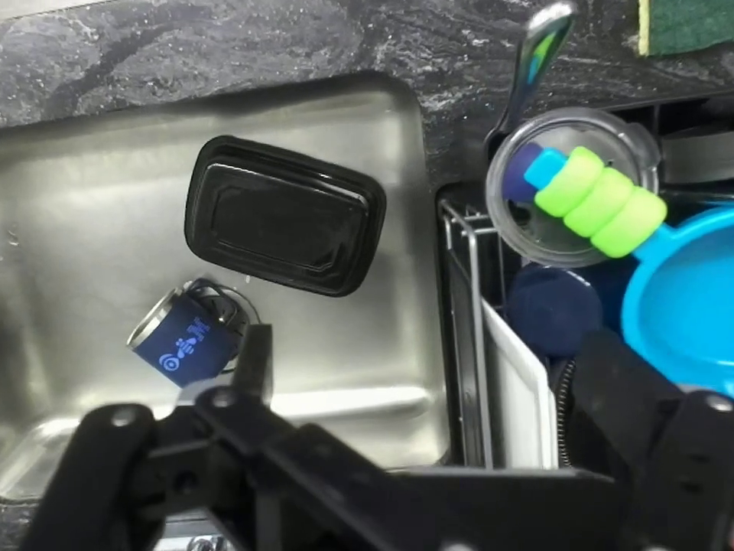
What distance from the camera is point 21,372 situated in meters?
0.696

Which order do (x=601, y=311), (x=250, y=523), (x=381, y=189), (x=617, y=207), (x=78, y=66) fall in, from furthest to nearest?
(x=381, y=189) → (x=78, y=66) → (x=601, y=311) → (x=617, y=207) → (x=250, y=523)

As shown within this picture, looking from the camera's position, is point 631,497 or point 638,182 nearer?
point 631,497

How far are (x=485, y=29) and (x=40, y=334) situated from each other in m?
0.627

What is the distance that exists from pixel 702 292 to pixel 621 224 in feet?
0.225

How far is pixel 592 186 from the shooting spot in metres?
0.298

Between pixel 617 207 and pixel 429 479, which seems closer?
pixel 429 479

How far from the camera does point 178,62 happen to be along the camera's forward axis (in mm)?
463

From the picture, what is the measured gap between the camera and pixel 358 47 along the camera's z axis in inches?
18.36

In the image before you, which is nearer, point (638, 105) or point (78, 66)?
point (638, 105)

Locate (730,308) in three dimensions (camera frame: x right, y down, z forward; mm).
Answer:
(198, 18, 322)

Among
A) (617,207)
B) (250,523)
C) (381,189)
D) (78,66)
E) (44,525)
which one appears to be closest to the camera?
(44,525)

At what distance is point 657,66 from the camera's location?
47.2 cm

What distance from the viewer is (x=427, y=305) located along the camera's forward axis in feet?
2.144

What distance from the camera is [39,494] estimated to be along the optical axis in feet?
2.115

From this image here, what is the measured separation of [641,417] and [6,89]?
0.531 m

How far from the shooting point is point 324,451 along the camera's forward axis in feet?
0.299

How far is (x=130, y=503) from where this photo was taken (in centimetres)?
8.8

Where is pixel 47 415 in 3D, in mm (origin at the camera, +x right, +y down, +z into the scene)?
(-426, 188, 719)

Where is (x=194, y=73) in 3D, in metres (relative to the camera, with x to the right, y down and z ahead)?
(-0.146, -0.171, 0.467)

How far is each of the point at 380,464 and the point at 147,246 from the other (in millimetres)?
379

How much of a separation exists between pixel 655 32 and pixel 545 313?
0.271 metres

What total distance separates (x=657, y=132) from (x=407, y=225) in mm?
328
